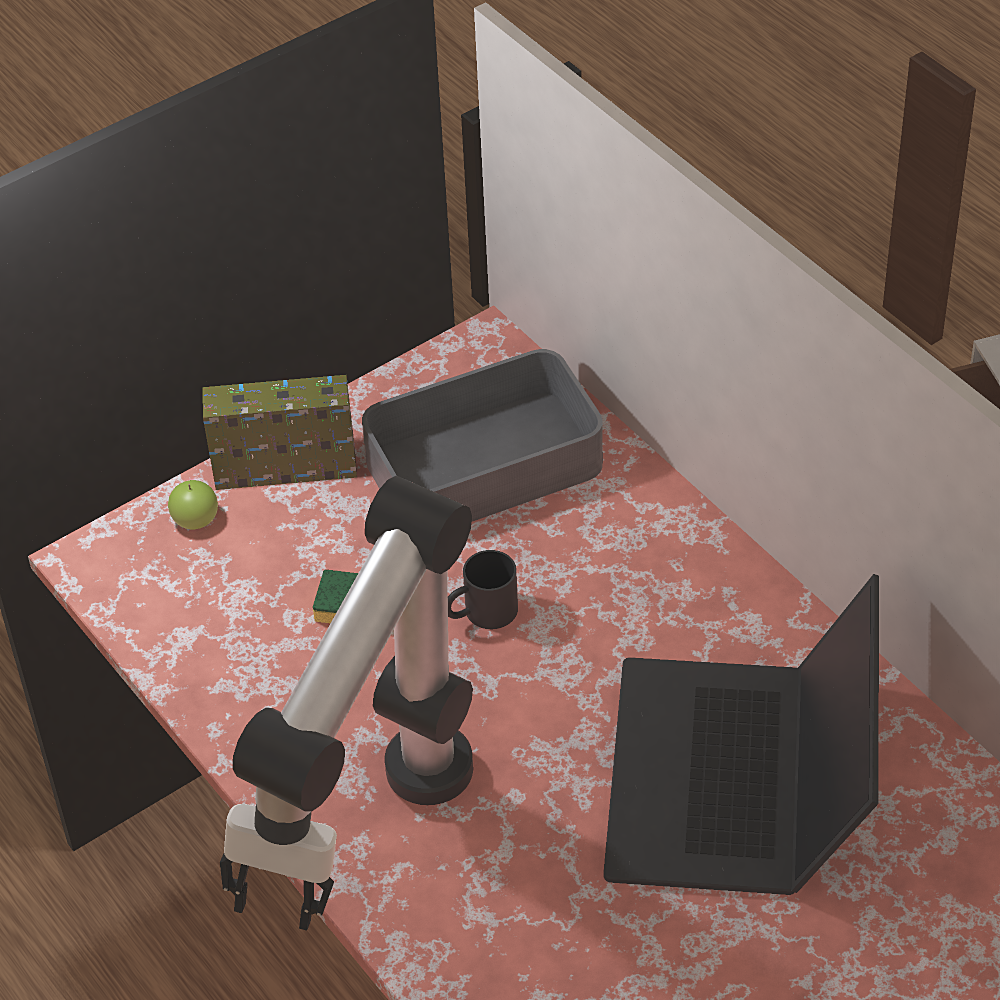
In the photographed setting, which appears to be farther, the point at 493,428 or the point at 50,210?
the point at 493,428

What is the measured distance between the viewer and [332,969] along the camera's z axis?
408.4 cm

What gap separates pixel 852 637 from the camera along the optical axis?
3167mm

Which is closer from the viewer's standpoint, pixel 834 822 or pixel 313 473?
pixel 834 822

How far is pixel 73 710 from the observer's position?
158.52 inches

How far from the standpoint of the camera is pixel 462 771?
10.498ft

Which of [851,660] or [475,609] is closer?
[851,660]

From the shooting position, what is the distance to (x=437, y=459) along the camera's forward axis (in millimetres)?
3613

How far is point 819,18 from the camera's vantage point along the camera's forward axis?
18.814ft

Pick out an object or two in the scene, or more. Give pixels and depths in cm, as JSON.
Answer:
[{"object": "mug", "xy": [488, 590], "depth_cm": 334.0}, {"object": "laptop", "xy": [746, 763], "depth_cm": 322.0}]

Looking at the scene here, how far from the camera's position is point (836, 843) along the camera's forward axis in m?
3.004

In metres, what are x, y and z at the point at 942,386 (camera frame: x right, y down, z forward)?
(0.519, -0.133, 2.920)

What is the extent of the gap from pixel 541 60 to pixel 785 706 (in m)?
0.922

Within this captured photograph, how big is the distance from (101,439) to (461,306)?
1.566 metres

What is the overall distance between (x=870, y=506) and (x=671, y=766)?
0.422 metres

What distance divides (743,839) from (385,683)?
1.619 feet

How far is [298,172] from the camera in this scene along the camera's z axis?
3.602 m

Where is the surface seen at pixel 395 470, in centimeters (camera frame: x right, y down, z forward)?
(-15.1, -4.3, 360.1)
